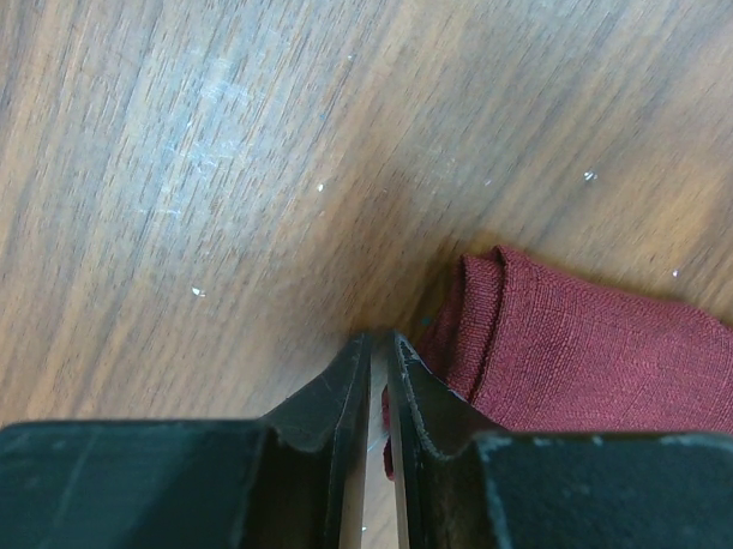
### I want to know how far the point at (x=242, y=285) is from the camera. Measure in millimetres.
The depth of the point at (x=242, y=285) is 144 millimetres.

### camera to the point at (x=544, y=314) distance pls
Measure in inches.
The camera is separated from the point at (x=544, y=314) by 5.5 inches.

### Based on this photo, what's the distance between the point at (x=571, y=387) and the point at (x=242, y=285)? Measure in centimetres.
The actual distance between the point at (x=571, y=387) and the point at (x=242, y=285) is close to 10.9 centimetres.

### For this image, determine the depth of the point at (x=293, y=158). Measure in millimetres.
Along the camera's viewing axis, the point at (x=293, y=158) is 132 millimetres out.

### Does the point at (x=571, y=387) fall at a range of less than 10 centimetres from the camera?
No

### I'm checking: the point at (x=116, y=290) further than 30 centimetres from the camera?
No

